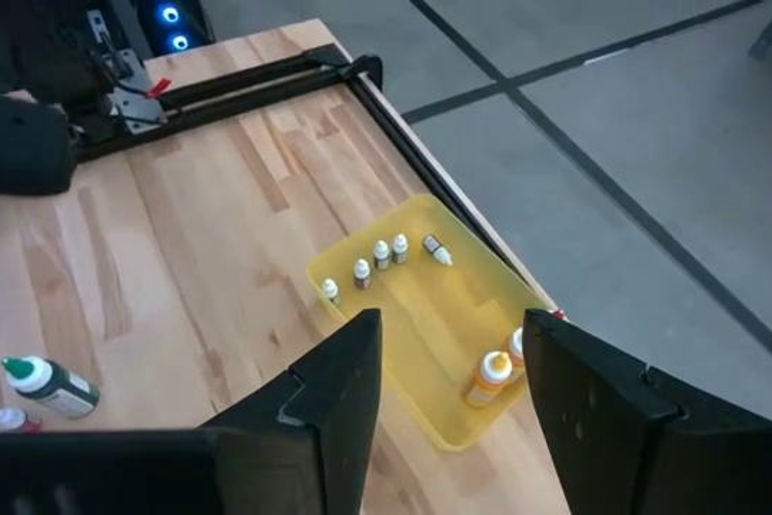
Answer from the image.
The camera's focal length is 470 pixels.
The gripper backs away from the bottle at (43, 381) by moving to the right.
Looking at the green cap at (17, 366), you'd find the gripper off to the right in this shot.
